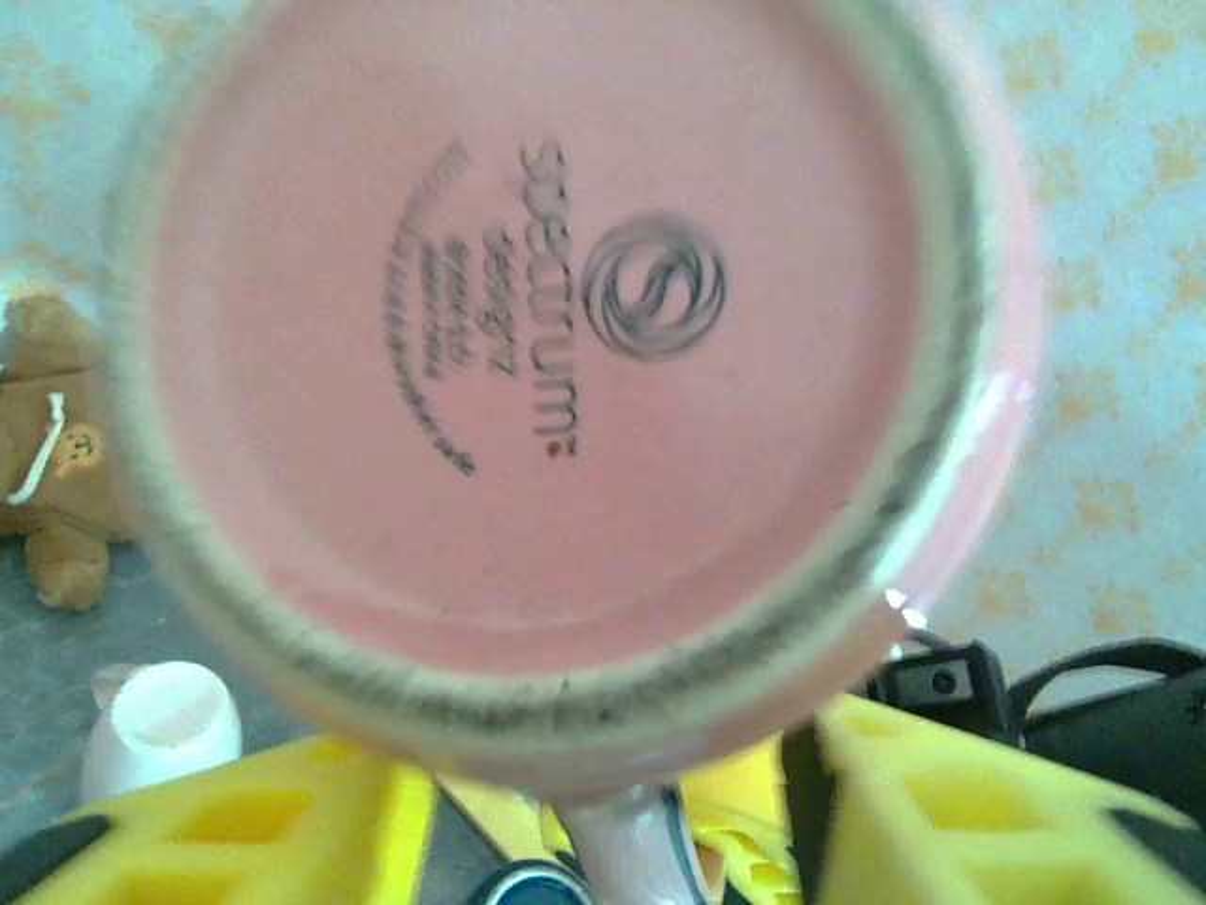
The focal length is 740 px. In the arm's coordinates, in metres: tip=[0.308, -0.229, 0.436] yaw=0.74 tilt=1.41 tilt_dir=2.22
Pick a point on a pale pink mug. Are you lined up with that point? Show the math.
Pale pink mug: at (575, 347)
Where the gripper would land if lowered straight down: (603, 728)
Error right in the image ≈ -0.025 m
Error up in the image ≈ -0.003 m
Image right, in the arm's axes = (cos(yaw), sin(yaw)) = (cos(0.74), sin(0.74)) = (0.738, 0.674)
Image up, in the arm's axes = (-sin(yaw), cos(yaw)) = (-0.674, 0.738)
Move = error right · image right + error up · image up = -0.025 · (0.738, 0.674) + (-0.003) · (-0.674, 0.738) = (-0.016, -0.019) m
Goal = tip + move = (0.308, -0.229) + (-0.016, -0.019) = (0.292, -0.248) m
Length of the move = √((-0.016)² + (-0.019)²) = 0.025 m
Lined up (within 0.02 m)? 0.025 ≥ 0.02, so no
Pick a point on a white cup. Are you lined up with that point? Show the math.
White cup: at (170, 724)
Where the gripper would land if lowered straight down: (603, 728)
Error right in the image ≈ -0.097 m
Error up in the image ≈ 0.164 m
Image right, in the arm's axes = (cos(yaw), sin(yaw)) = (cos(0.74), sin(0.74)) = (0.738, 0.674)
Image up, in the arm's axes = (-sin(yaw), cos(yaw)) = (-0.674, 0.738)
Move = error right · image right + error up · image up = -0.097 · (0.738, 0.674) + 0.164 · (-0.674, 0.738) = (-0.182, 0.056) m
Goal = tip + move = (0.308, -0.229) + (-0.182, 0.056) = (0.126, -0.173) m
Length of the move = √((-0.182)² + 0.056²) = 0.190 m
Lined up (within 0.02 m)? 0.190 ≥ 0.02, so no
